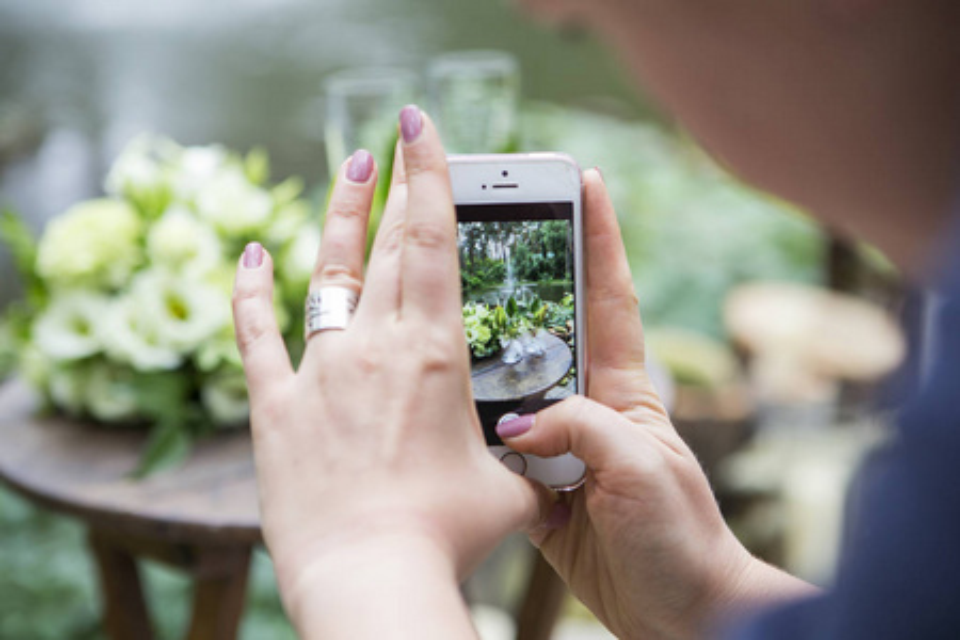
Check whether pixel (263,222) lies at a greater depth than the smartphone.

yes

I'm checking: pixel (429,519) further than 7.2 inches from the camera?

yes

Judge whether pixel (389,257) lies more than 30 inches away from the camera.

no

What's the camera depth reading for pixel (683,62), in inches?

Approximately 16.9 inches.

